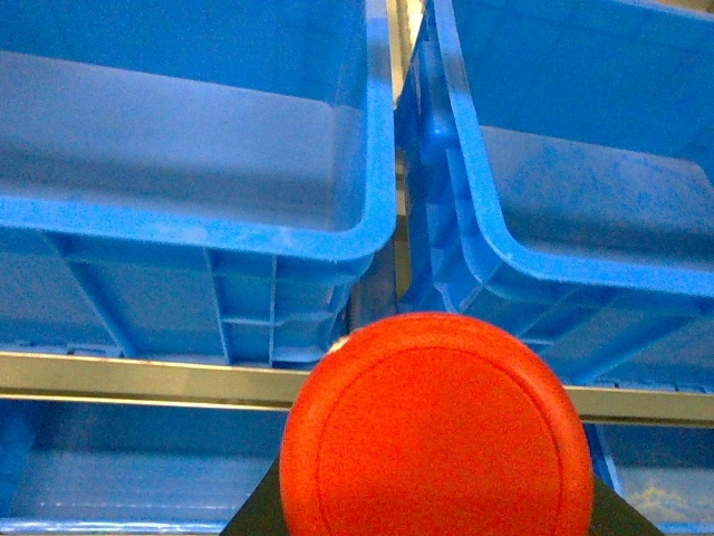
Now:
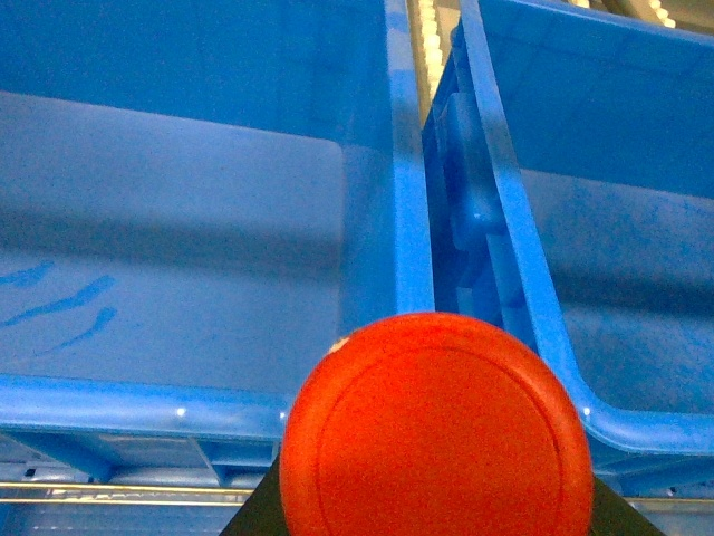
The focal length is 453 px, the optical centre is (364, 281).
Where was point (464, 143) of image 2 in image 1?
[430, 80]
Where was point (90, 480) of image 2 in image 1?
[121, 355]
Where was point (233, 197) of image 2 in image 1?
[235, 146]
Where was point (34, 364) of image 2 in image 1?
hidden
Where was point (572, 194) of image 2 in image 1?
[540, 150]
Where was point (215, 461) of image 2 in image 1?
[225, 319]
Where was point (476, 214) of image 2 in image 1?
[437, 131]
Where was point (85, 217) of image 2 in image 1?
[105, 161]
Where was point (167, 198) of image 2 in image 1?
[177, 146]
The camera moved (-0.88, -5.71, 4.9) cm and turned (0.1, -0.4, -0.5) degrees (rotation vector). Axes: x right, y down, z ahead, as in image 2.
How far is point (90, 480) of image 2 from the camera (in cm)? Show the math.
Match in image 1: (121, 355)
Lens distortion: small
Corrected for the turn = (121, 355) rotated by (-0.1, 0.4, 0.5) degrees = (124, 353)
Parallax in y = 353 - 480 = -127 px
Pixels from centre = 353 - 281 = 72 px
Depth = (focal length * move down - pixels from centre * move ahead) / parallax = (453 * (-5.71) - 72 * 4.9) / (-127) = (-2586.63 - 352.8) / (-127) = -2939.43 / (-127) = 23.1 cm
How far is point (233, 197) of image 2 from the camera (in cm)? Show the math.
Match in image 1: (235, 146)
Lens distortion: small
Corrected for the turn = (235, 146) rotated by (-0.1, 0.4, 0.5) degrees = (240, 146)
Parallax in y = 146 - 197 = -51 px
Pixels from centre = 146 - 281 = -135 px
Depth = (focal length * move down - pixels from centre * move ahead) / parallax = (453 * (-5.71) - (-135) * 4.9) / (-51) = (-2586.63 - (-661.5)) / (-51) = -1925.13 / (-51) = 37.7 cm
